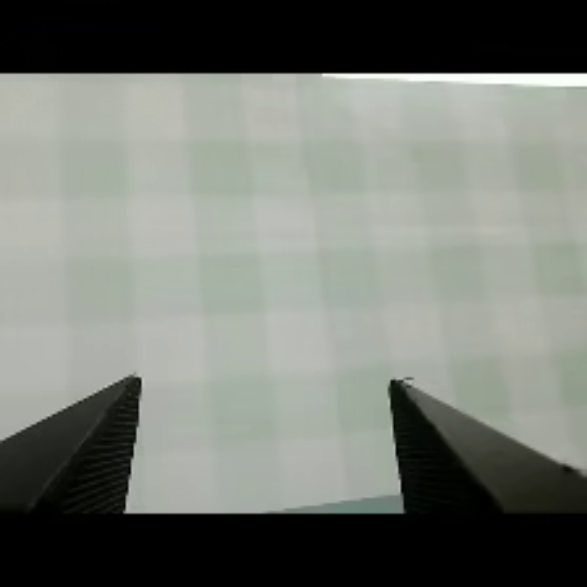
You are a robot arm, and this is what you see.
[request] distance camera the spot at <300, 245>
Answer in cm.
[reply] about 40.4 centimetres
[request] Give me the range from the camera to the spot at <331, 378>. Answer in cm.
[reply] about 38.9 centimetres
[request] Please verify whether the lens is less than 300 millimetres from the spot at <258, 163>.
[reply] no
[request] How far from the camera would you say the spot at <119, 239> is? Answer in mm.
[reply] about 379 millimetres
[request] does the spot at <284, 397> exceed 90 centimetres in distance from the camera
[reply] no
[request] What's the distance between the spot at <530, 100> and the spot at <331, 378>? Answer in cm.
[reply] about 26.4 centimetres
